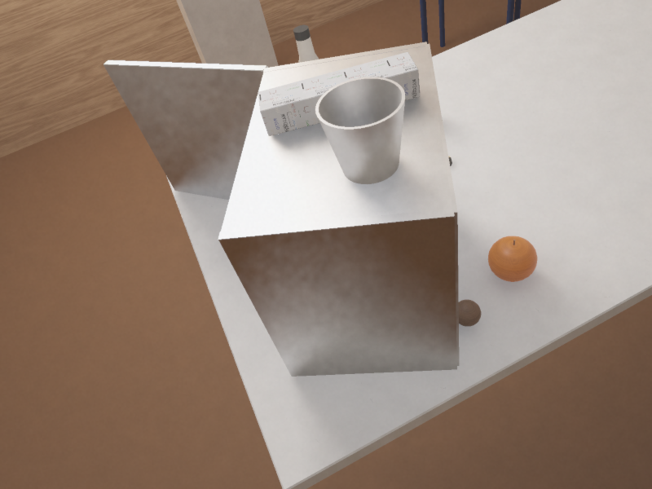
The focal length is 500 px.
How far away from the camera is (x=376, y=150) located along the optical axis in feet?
1.569

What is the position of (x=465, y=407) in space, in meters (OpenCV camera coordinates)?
(0.400, 0.467, 1.426)

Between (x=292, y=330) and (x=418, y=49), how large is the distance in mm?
414

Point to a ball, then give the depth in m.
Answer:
(469,313), 0.697 m

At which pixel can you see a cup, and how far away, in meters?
(367,143), 0.468 meters

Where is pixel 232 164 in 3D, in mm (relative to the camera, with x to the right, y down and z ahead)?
(-173, -149, 926)

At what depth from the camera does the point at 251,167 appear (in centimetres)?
57.9

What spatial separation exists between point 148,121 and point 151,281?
3.966 ft

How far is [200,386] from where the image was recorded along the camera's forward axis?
5.403 ft

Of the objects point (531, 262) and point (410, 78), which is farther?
point (531, 262)

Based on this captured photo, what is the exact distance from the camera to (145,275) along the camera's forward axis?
6.718 feet

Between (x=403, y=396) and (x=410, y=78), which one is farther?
(x=403, y=396)

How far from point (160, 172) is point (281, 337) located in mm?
2082

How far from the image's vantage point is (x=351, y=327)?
24.32 inches

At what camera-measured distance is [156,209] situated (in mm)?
2320

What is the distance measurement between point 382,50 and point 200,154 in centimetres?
41.4

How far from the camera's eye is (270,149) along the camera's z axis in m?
0.595

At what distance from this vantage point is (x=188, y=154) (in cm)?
95.8

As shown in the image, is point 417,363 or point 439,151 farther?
point 417,363
